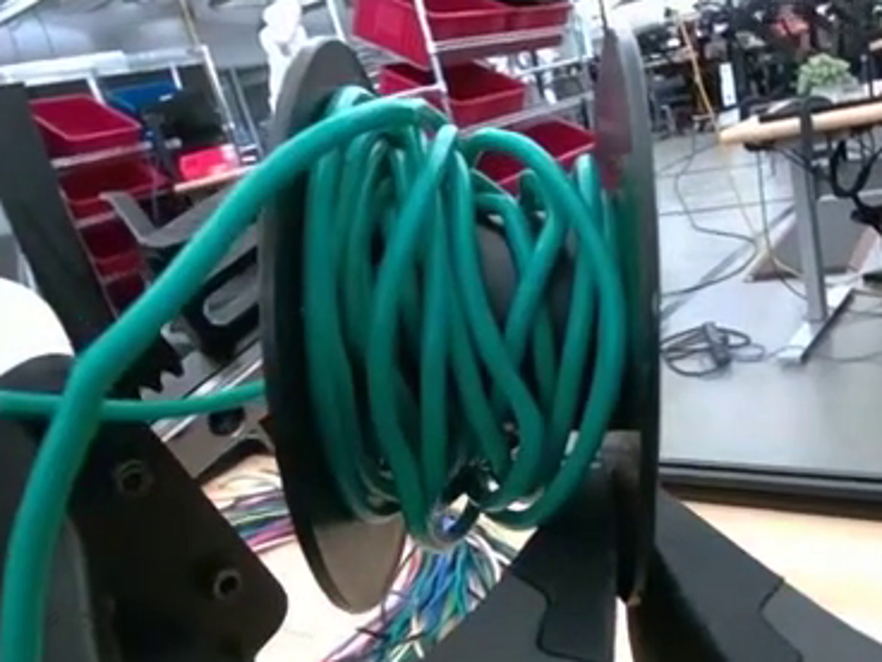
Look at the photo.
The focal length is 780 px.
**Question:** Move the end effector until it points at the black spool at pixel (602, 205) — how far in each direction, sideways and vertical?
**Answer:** You'd go 0.004 m left and 0.042 m up.

